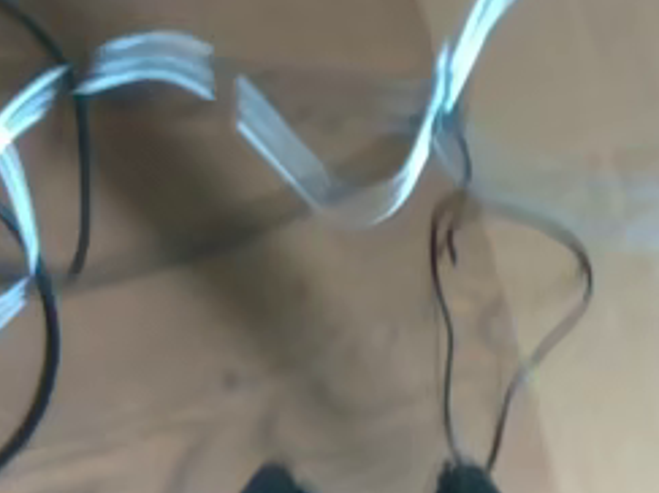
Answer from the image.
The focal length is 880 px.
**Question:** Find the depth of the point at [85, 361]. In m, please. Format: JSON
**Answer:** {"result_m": 0.449}

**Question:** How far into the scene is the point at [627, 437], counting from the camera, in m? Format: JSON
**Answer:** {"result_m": 0.910}

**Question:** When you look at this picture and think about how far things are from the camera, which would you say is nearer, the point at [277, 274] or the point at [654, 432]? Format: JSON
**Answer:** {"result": "point at [277, 274]"}

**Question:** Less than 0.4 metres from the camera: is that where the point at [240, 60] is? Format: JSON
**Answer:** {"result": false}

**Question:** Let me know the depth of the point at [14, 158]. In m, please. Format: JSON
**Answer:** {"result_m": 0.442}

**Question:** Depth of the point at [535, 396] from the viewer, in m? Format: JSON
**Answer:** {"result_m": 0.955}

